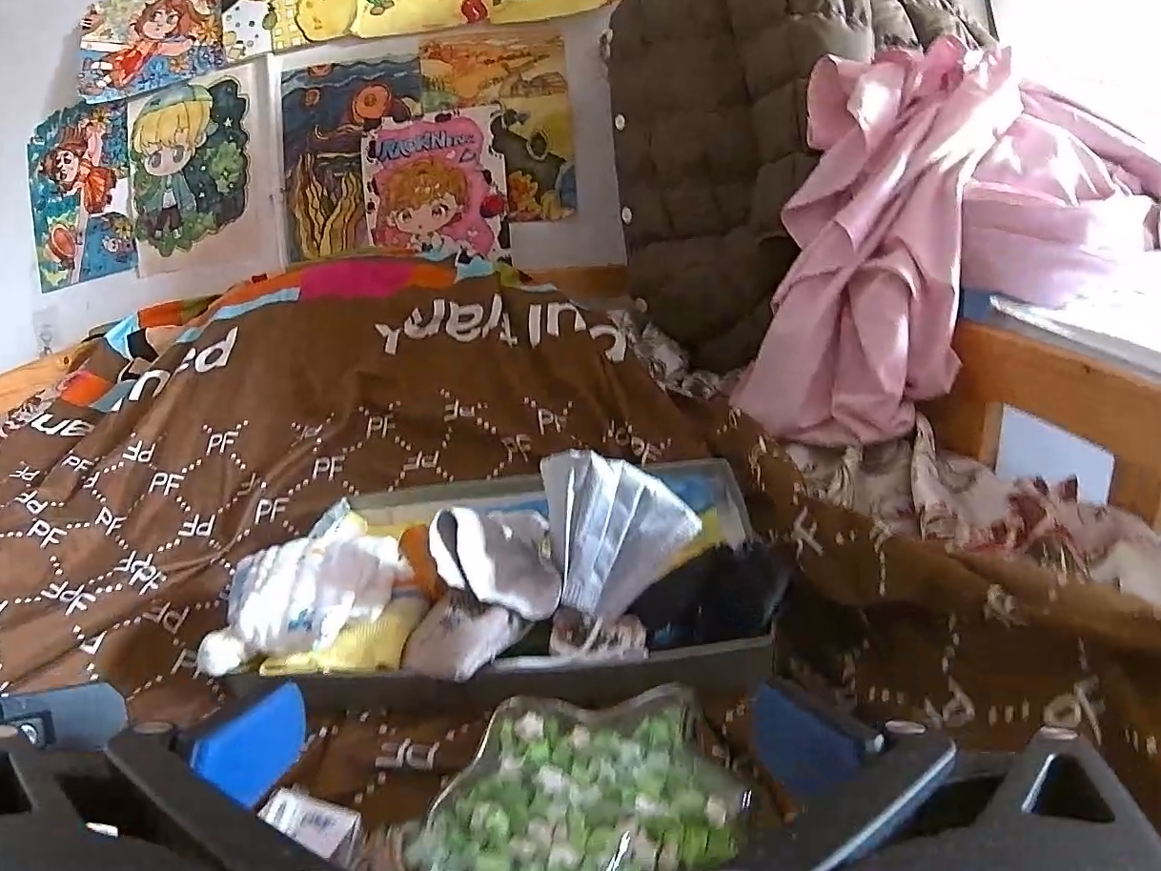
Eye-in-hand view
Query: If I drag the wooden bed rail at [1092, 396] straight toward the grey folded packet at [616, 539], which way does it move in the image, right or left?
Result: Left
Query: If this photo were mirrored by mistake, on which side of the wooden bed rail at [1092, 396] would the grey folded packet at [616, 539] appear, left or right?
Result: Right
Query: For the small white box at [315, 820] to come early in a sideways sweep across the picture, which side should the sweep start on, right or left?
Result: Left
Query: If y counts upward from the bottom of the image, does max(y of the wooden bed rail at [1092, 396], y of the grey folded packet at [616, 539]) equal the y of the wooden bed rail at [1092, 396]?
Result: Yes
